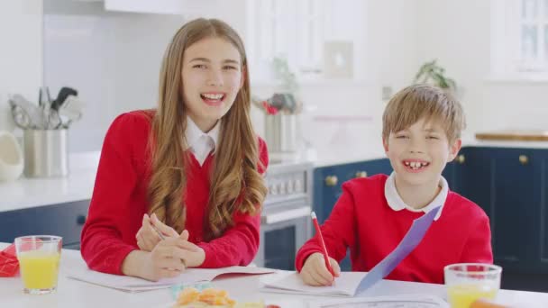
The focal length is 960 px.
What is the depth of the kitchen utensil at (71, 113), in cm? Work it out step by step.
Opposite edges: (69, 95), (69, 126)
True size ~ 11.3 cm
Apparent size = 126 - 95 = 31 px
Distance from the camera = focal length * true size / apparent size = 960 * 11.3 / 31 = 349.9 cm
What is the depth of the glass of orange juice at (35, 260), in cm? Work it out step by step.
Opposite edges: (38, 235), (38, 293)
True size ~ 10.4 cm
Apparent size = 293 - 235 = 58 px
Distance from the camera = focal length * true size / apparent size = 960 * 10.4 / 58 = 172.1 cm
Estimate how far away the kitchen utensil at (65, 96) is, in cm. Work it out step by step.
Opposite edges: (50, 107), (75, 89)
True size ~ 11.3 cm
Apparent size = sqrt((75 - 50)**2 + (107 - 89)**2) = 31 px
Distance from the camera = focal length * true size / apparent size = 960 * 11.3 / 31 = 349.9 cm
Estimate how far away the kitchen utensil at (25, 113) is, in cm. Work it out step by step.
Opposite edges: (22, 96), (22, 129)
True size ~ 12.0 cm
Apparent size = 129 - 96 = 33 px
Distance from the camera = focal length * true size / apparent size = 960 * 12.0 / 33 = 349.1 cm
